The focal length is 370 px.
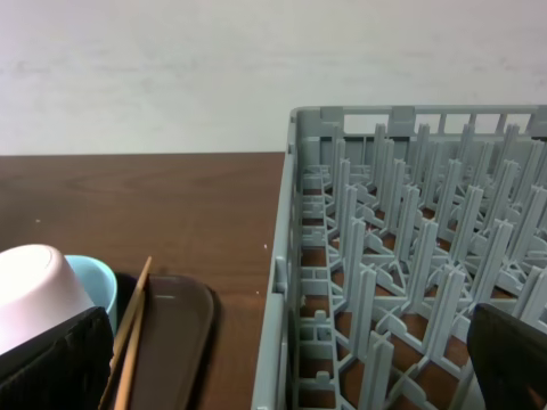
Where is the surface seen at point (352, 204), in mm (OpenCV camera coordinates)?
(70, -1, 326)

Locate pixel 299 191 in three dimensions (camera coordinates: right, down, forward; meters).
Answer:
(0.029, -0.015, 0.409)

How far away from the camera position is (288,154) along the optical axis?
14.27 inches

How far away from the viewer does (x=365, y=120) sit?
53.3cm

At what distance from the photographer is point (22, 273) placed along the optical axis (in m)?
0.243

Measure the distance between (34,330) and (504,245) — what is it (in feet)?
1.068

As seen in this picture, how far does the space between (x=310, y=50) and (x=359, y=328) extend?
1.373 feet

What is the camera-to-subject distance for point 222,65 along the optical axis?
0.553 meters

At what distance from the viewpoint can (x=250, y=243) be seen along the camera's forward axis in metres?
0.408

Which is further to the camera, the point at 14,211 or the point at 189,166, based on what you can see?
the point at 189,166

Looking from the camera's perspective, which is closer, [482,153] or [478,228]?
[478,228]

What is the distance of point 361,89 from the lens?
21.91 inches

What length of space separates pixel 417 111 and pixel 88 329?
0.476m

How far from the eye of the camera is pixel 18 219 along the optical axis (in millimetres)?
467

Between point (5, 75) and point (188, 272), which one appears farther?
point (5, 75)

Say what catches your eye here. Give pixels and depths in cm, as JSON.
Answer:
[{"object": "tray", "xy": [173, 325], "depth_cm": 31.1}, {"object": "dishwasher rack", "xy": [456, 251], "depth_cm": 33.5}]

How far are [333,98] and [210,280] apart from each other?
0.351 m

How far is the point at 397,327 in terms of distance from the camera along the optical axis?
0.903 feet
